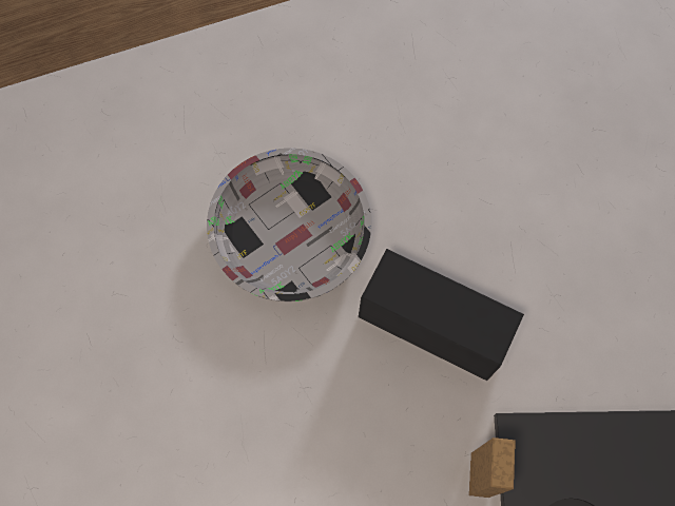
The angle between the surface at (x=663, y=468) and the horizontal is 0 deg.
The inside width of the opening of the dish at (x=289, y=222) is 10.7 cm.
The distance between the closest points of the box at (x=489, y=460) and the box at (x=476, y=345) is 5.0 cm.
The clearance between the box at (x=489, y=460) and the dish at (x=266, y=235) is 14.2 cm.
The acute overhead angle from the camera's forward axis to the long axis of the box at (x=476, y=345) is 65 deg.
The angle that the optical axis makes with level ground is 70 deg.
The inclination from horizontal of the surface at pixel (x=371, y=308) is 89 deg.
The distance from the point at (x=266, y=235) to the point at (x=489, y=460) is 22.9 cm.
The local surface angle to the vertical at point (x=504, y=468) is 90 deg.
